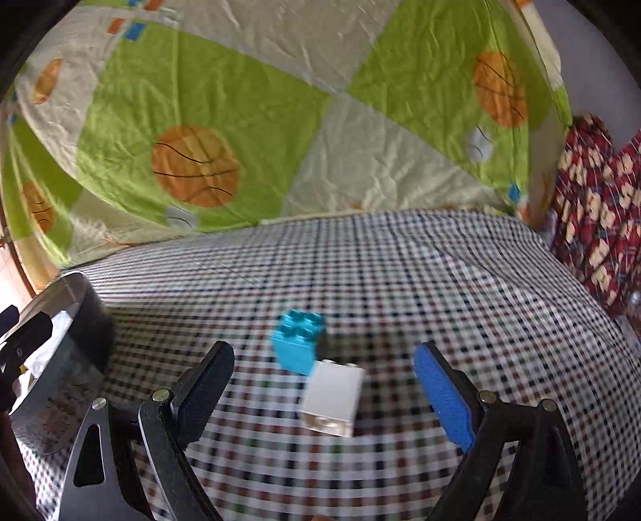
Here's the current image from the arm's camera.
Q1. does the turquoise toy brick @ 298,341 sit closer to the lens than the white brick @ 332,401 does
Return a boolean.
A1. False

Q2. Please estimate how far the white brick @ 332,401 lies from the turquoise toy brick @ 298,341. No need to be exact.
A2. 5 cm

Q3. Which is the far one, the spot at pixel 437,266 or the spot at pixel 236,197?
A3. The spot at pixel 236,197

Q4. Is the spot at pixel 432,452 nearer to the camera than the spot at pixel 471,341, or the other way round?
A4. The spot at pixel 432,452

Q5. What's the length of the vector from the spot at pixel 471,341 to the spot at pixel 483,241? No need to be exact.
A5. 20 cm

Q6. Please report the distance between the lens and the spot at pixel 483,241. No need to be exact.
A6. 31 cm

